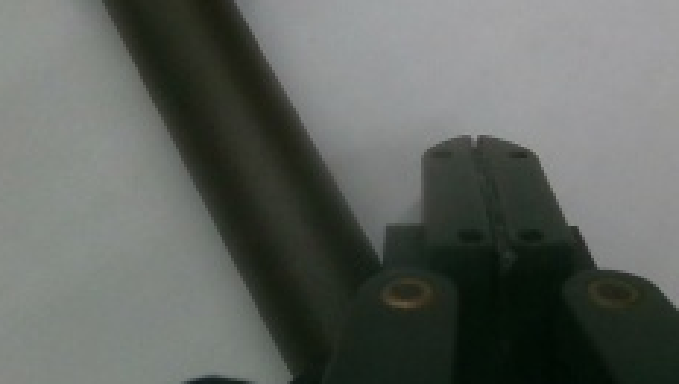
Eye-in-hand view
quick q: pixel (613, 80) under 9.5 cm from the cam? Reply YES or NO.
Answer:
NO
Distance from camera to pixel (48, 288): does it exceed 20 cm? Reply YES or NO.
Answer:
NO
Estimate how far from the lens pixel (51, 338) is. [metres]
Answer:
Around 0.104 m
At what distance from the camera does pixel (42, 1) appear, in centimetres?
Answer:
Around 11.7 cm
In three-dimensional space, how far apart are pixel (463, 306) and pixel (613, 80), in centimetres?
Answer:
Around 7.2 cm
